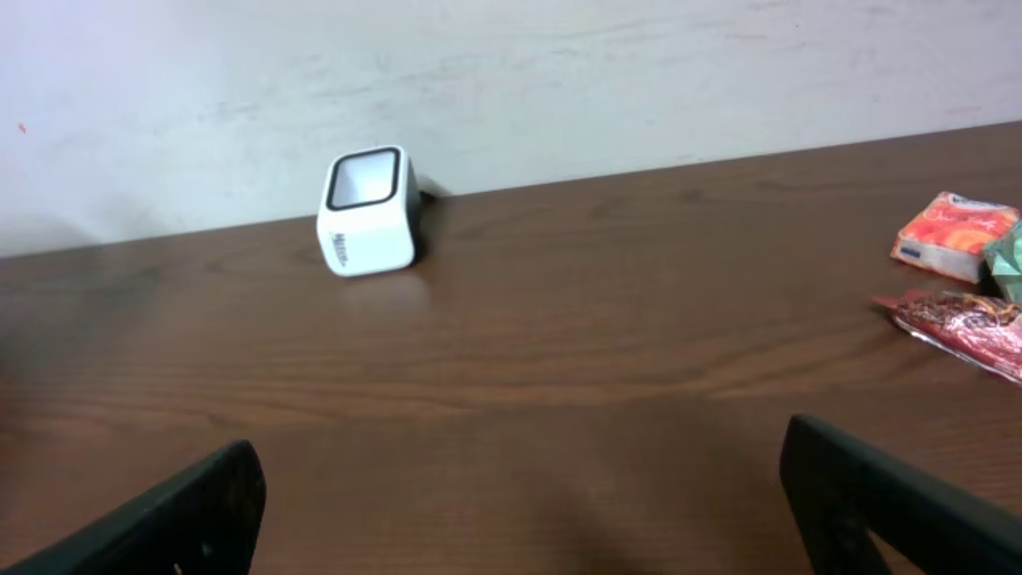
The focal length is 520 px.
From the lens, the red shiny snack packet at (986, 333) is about 28.7cm away.
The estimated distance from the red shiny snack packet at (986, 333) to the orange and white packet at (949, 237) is 9.1cm.
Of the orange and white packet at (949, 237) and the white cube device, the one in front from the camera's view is the orange and white packet.
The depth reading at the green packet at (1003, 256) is 30.4cm.
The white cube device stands 8.6cm high.
